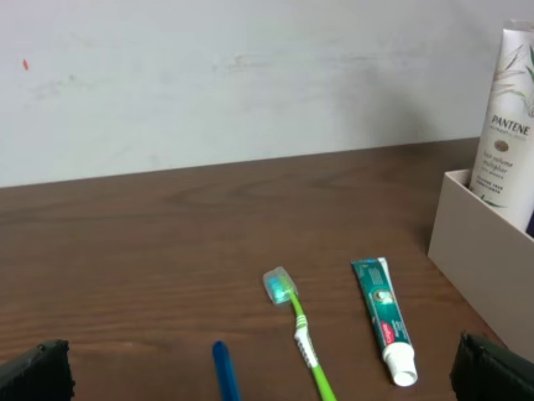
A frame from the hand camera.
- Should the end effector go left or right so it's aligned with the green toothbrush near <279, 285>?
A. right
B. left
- A
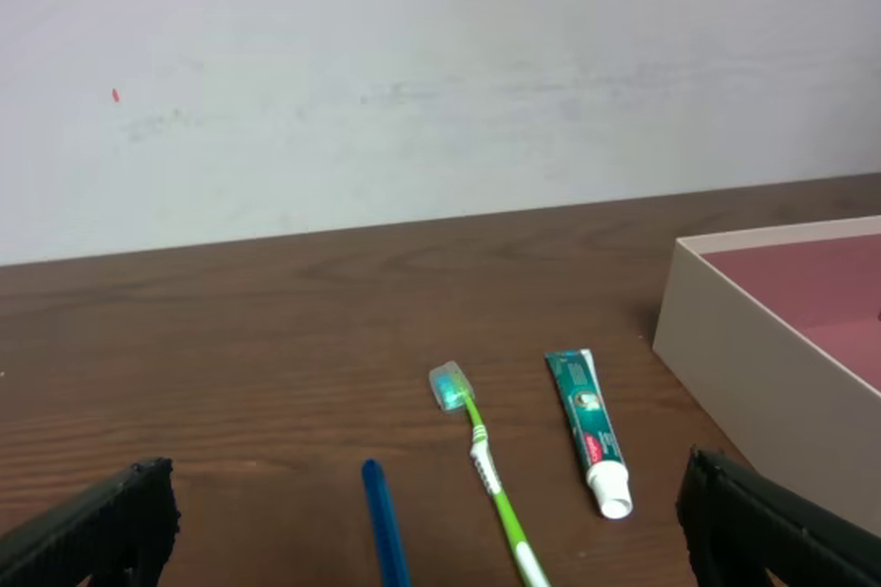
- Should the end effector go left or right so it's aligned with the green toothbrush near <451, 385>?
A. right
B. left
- A
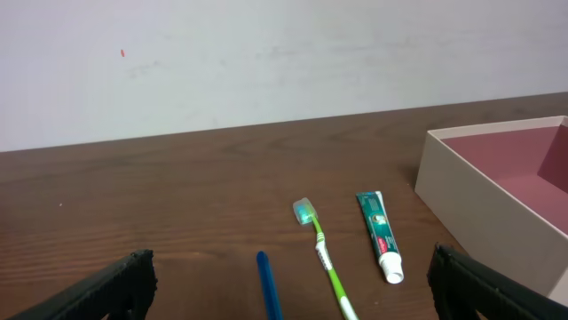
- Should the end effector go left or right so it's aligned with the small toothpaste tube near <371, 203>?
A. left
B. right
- B
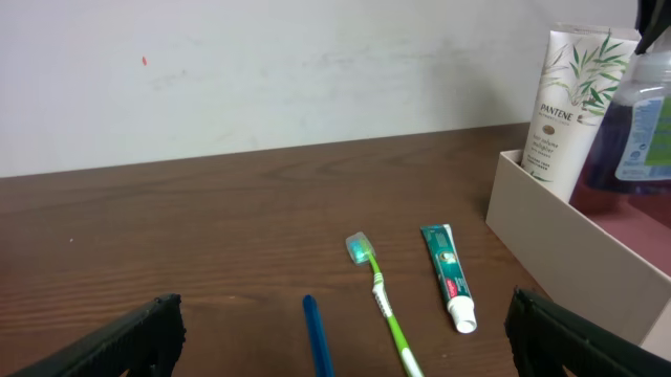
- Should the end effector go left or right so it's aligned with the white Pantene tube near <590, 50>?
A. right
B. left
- A
